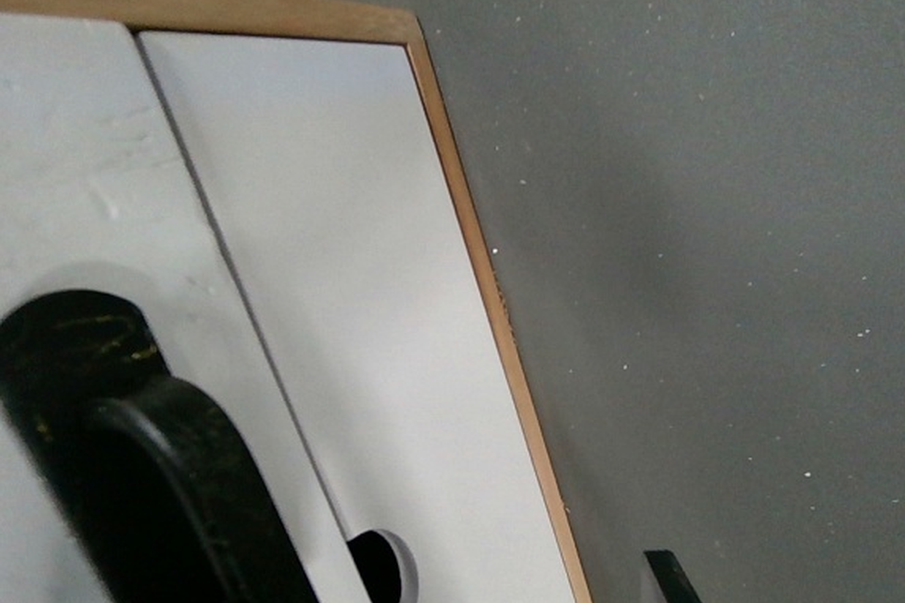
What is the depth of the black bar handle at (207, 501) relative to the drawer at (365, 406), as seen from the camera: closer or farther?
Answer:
Closer.
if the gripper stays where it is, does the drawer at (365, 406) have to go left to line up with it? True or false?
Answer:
False.
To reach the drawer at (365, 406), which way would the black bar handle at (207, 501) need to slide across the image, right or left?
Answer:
Right.
